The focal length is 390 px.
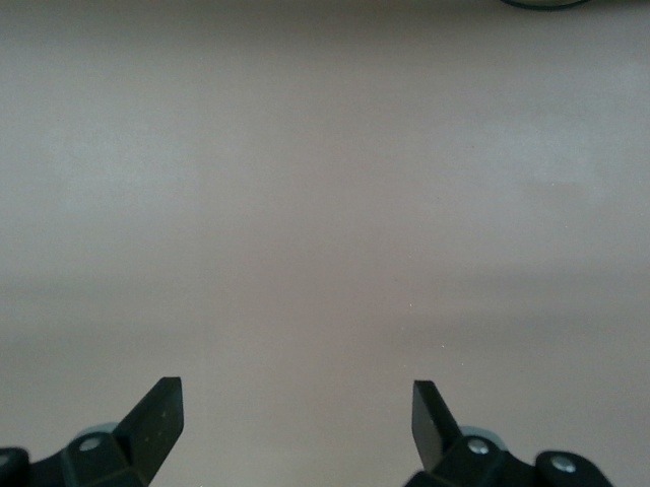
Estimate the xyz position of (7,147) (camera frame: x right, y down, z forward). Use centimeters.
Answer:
(-44.2, -13.5, 53.8)

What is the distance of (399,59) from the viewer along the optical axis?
53.4cm

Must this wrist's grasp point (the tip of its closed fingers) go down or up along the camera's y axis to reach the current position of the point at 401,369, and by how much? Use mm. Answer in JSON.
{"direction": "down", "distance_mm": 126}

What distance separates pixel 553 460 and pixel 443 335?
500 mm

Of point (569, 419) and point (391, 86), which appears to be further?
point (569, 419)

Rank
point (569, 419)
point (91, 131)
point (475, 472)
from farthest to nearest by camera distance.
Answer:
point (569, 419)
point (91, 131)
point (475, 472)

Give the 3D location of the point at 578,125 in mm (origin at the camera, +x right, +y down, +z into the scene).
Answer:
(353, -169, 547)

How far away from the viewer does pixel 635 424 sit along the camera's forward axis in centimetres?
59.7

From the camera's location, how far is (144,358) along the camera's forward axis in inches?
22.61

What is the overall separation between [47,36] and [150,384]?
0.504 m

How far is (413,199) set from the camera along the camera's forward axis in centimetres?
55.5

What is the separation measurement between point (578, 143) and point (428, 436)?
57.1 cm

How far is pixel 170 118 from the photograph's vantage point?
538 millimetres

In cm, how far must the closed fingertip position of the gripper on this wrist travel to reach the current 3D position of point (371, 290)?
41.1

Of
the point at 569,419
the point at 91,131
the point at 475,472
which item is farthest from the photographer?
the point at 569,419

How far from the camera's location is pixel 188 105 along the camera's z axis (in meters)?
0.536

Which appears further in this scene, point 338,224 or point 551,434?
point 551,434

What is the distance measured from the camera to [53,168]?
1.779 feet

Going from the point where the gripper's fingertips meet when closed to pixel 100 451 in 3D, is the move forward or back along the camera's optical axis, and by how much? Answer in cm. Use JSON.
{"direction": "back", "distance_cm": 6.2}

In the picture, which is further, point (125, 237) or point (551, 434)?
point (551, 434)

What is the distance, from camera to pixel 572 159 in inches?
21.75

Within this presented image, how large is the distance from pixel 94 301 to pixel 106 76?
316 millimetres

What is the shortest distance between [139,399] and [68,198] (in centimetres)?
30.9

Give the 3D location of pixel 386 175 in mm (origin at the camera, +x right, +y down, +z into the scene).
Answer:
(82, -98, 551)

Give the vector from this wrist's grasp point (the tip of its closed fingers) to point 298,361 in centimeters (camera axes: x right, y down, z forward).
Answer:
(-3.3, 11.2, 41.5)

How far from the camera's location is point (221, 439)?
1.936 feet

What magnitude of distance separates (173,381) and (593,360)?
649mm
